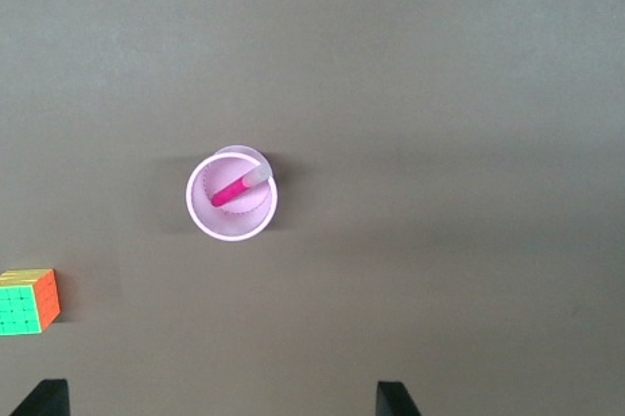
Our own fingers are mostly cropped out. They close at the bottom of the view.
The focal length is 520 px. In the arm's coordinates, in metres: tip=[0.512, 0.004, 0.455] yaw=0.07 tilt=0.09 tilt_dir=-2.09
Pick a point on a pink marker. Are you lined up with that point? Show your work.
Pink marker: pixel (261, 171)
Where the gripper would land: (263, 220)
Offset right in the image ≈ 0.000 m
Offset up in the image ≈ 0.050 m
Image right, in the arm's axes = (cos(yaw), sin(yaw)) = (cos(0.07), sin(0.07)) = (0.998, 0.070)
Image up, in the arm's axes = (-sin(yaw), cos(yaw)) = (-0.070, 0.998)
Move = offset right × image right + offset up × image up = 0.000 × (0.998, 0.070) + 0.050 × (-0.070, 0.998) = (-0.004, 0.050) m
New position = tip + move = (0.512, 0.004) + (-0.004, 0.050) = (0.508, 0.054) m
Distance to move = √((-0.004)² + 0.050²) = 0.050 m
Lined up (within 0.02 m)? 0.050 ≥ 0.02, so no
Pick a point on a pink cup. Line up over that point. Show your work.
Pink cup: pixel (244, 217)
Where the gripper would land: (263, 220)
Offset right in the image ≈ -0.025 m
Offset up in the image ≈ -0.007 m
Image right, in the arm's axes = (cos(yaw), sin(yaw)) = (cos(0.07), sin(0.07)) = (0.998, 0.070)
Image up, in the arm's axes = (-sin(yaw), cos(yaw)) = (-0.070, 0.998)
Move = offset right × image right + offset up × image up = -0.025 × (0.998, 0.070) + (-0.007) × (-0.070, 0.998) = (-0.024, -0.009) m
New position = tip + move = (0.512, 0.004) + (-0.024, -0.009) = (0.488, -0.005) m
Distance to move = √((-0.024)² + (-0.009)²) = 0.026 m
Lined up already (within 0.02 m)? 0.026 ≥ 0.02, so no
